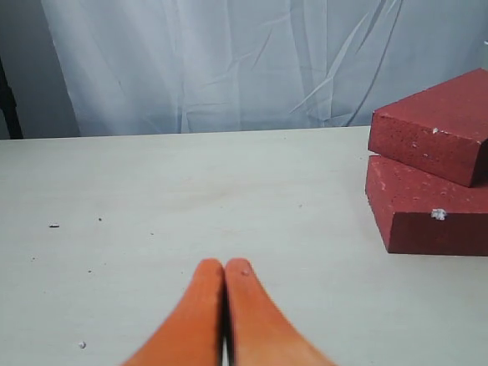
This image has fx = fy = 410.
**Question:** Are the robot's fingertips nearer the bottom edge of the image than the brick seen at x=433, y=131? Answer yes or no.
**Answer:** Yes

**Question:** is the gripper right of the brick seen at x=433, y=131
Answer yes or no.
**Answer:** No

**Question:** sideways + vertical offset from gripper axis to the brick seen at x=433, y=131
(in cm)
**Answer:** right 21.8 and down 2.9

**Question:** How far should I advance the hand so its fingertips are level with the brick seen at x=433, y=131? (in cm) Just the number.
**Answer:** 31.7

